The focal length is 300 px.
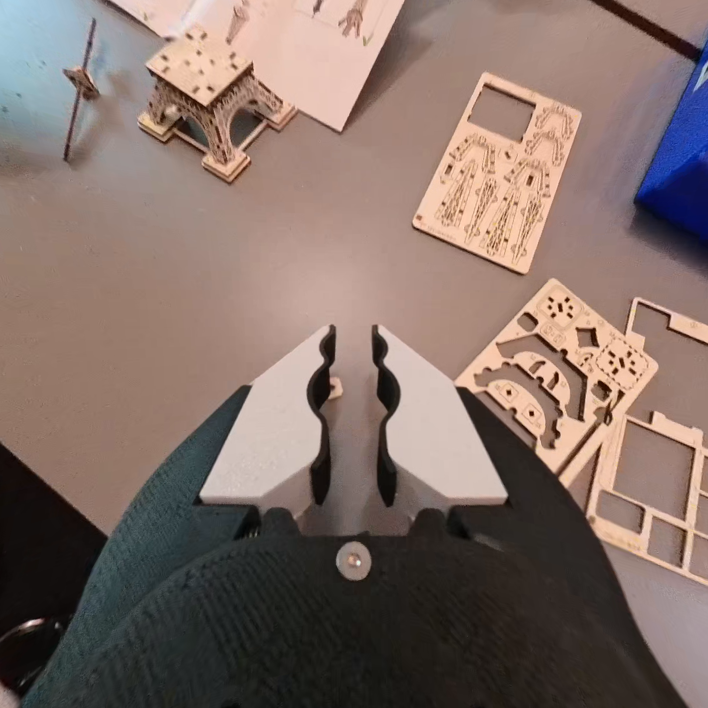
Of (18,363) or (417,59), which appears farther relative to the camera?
(417,59)

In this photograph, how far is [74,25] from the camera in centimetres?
23.6

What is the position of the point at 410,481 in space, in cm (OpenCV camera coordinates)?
(1.3, 2.9, 6.8)

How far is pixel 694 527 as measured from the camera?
18.1cm

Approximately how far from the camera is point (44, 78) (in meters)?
0.223

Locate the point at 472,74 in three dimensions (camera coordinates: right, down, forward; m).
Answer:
(0.101, -0.238, 0.253)

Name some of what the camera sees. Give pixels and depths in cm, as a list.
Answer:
- arch sheet (536, 383): 19.7 cm
- rod (78, 90): 21.4 cm
- part sheet (498, 191): 22.6 cm

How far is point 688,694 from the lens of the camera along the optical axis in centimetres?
16.3

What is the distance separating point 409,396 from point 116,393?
0.182 m

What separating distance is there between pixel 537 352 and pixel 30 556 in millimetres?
370

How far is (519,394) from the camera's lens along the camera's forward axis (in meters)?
0.191

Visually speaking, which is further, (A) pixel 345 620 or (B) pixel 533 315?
(B) pixel 533 315

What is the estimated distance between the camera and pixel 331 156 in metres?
0.226

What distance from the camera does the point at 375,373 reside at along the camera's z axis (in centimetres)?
19.1

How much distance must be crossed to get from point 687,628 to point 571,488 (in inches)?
3.77

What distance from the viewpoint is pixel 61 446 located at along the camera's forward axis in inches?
6.69

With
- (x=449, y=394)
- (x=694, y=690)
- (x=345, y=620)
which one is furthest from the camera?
(x=694, y=690)

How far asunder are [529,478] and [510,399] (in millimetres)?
138
